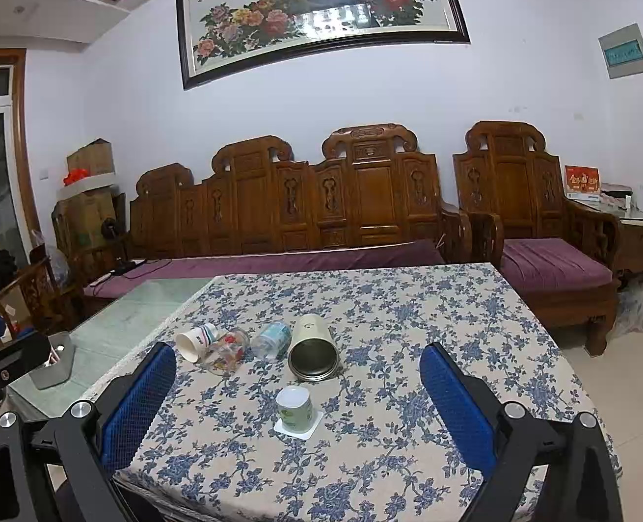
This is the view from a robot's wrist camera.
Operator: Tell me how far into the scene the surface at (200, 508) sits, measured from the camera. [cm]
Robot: 29.3cm
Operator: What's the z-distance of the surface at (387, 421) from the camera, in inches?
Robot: 16.0in
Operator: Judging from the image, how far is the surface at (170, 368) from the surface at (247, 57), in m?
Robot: 1.958m
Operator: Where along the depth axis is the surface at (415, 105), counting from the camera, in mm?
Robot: 1458mm
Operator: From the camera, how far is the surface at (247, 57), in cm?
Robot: 151.6cm
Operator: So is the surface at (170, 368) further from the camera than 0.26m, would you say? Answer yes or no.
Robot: no
